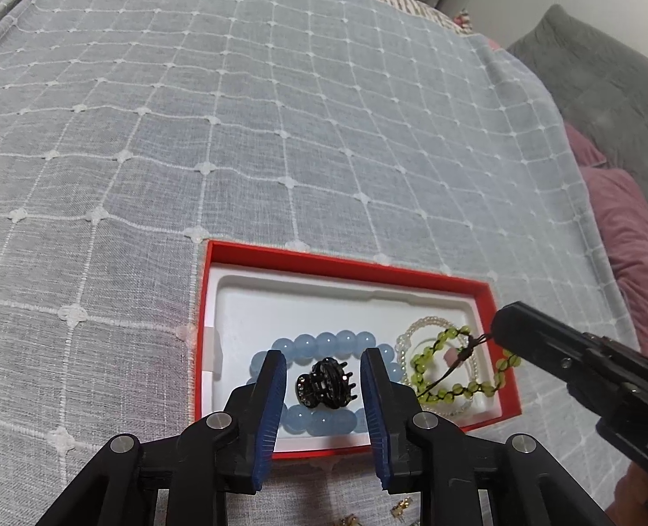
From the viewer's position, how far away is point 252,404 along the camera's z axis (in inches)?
3.44

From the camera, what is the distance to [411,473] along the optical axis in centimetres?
6.4

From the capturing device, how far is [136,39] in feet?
1.144

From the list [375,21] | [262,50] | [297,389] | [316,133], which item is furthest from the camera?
[375,21]

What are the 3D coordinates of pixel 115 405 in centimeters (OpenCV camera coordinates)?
(-10.7, 7.2, 12.7)

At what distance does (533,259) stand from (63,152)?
548 mm

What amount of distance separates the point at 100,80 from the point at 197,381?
0.370 meters

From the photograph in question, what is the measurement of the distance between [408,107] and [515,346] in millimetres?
497

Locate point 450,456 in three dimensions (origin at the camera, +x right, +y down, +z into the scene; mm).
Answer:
(31, 47, 63)

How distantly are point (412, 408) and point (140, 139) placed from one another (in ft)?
0.930

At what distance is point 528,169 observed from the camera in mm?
534

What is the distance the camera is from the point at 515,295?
1.028ft

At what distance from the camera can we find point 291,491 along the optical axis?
0.139 meters

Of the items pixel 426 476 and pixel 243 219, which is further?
pixel 243 219

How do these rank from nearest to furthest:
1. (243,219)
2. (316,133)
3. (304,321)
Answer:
(304,321)
(243,219)
(316,133)

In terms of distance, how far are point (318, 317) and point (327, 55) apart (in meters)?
0.515

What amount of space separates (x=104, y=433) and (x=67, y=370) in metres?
0.040

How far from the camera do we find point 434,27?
0.616 meters

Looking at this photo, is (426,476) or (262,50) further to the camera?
(262,50)

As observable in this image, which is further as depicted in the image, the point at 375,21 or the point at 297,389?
the point at 375,21

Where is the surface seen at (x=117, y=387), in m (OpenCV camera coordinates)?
(-0.108, 0.064, 0.133)

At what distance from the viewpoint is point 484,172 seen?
18.56 inches

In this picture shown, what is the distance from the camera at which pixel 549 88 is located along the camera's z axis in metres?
0.926
